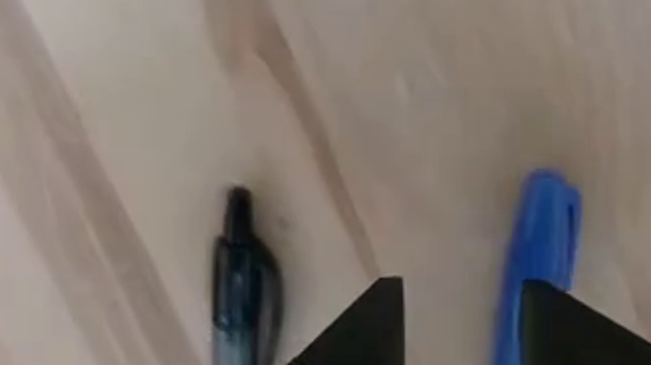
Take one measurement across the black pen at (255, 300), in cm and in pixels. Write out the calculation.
Real size ~ 1.5 cm
Endpoints: (213, 300), (282, 300)
Apparent size = 282 - 213 = 69 px
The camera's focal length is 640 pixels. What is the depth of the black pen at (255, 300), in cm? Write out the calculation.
Depth = focal length * real size / apparent size = 640 * 1.5 / 69 = 13.9 cm
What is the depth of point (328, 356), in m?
0.075
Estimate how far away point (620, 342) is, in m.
0.080
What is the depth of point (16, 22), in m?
0.128
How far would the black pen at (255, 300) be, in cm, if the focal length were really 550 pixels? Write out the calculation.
Depth = focal length * real size / apparent size = 550 * 1.5 / 69 = 12.0 cm
